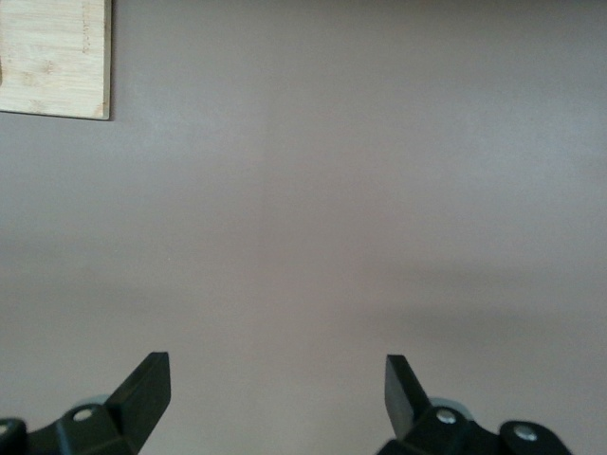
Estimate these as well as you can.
Operator: What's the straight distance from the surface at column 246, row 312 over to the surface at column 92, row 371, in centimeters?
Robot: 27.9
Operator: Estimate depth: the surface at column 523, row 198. (Unit: centimeters)
Robot: 54.7
Operator: How far back from the lens is the surface at column 92, row 371, in centimeters?
Robot: 60.1
Operator: So how far is the surface at column 41, row 411 from the surface at column 326, row 292, in centimeters?
Robot: 52.3
Operator: Estimate the true distance between the surface at column 32, row 225 and the surface at column 461, row 145. (Unit: centimeters)
Robot: 66.9
Operator: the depth at the surface at column 32, row 225, in centimeters?
Robot: 57.0
